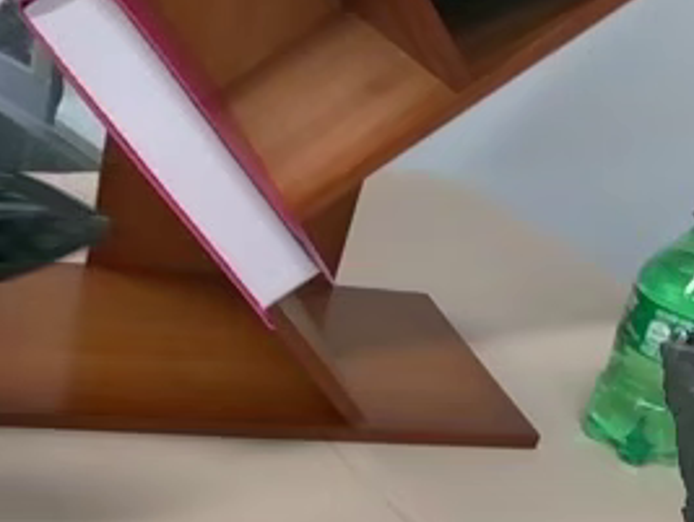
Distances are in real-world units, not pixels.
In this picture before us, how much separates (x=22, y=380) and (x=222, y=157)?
6.48 inches

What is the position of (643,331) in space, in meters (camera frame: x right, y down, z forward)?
(0.157, 0.038, 0.578)

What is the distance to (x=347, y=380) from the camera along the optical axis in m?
0.565

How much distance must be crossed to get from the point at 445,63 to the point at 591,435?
0.235 meters

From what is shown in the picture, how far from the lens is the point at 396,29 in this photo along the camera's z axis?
1.692ft

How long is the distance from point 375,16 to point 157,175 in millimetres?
182

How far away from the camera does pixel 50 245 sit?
282mm

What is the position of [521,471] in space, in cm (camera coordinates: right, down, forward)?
(8.8, 10.9, 54.6)

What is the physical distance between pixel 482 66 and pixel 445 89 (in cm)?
2.0

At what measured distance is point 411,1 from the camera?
45.7 cm

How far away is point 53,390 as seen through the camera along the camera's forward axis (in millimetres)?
488

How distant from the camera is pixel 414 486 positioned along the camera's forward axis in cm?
51.0

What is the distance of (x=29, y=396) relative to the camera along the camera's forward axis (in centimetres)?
47.8

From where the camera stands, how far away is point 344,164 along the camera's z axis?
0.511 meters

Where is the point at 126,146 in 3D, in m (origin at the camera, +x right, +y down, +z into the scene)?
(-0.087, -0.045, 0.396)

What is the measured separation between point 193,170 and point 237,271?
4.9cm

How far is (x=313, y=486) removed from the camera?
0.489m

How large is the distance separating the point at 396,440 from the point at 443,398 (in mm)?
52
